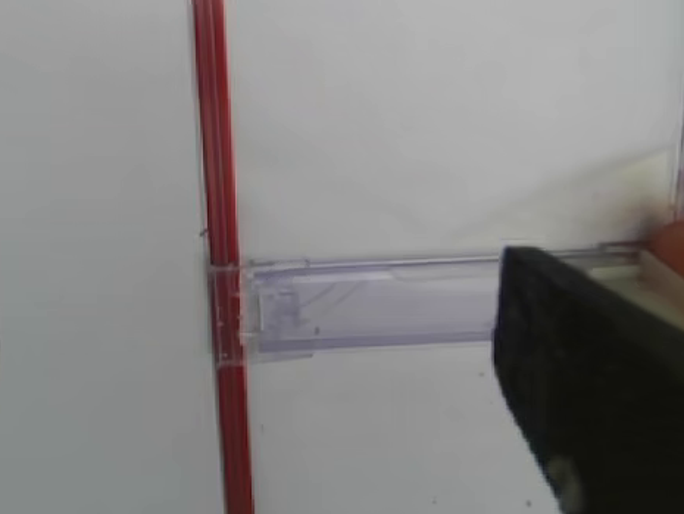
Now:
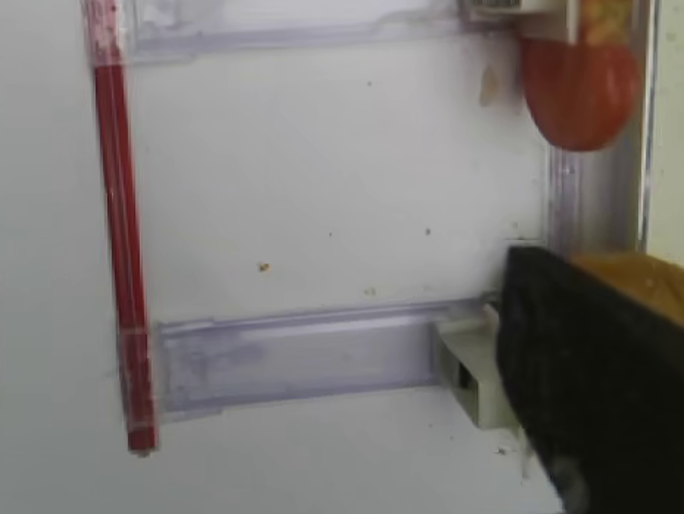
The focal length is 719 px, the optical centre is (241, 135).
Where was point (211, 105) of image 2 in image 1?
[324, 388]
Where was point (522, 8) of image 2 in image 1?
hidden
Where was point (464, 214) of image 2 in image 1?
hidden
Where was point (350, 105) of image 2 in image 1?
[459, 390]
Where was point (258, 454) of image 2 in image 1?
out of view
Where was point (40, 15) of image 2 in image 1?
[169, 312]
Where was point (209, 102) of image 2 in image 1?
[323, 385]
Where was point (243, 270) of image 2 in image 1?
out of view
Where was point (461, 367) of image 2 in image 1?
out of view
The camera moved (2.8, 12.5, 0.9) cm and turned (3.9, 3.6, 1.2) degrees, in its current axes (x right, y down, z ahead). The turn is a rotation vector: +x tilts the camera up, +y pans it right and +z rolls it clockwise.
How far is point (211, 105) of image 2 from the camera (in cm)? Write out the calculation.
Match in image 1: (324, 388)
Lens distortion: small
With the camera's turn undone = (324, 388) rotated by (-3.9, -3.6, -1.2) degrees = (286, 441)
Parallax in y = 441 - 105 = 336 px
Pixels from centre = 441 - 135 = 306 px
Depth = (focal length * move down - pixels from centre * move ahead) / parallax = (719 * 12.5 - 306 * 0.9) / 336 = (8987.5 - 275.4) / 336 = 8712.1 / 336 = 25.9 cm
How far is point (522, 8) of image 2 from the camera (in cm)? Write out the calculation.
Match in image 1: hidden, so can't triangulate
Estimated depth ~ 21.6 cm
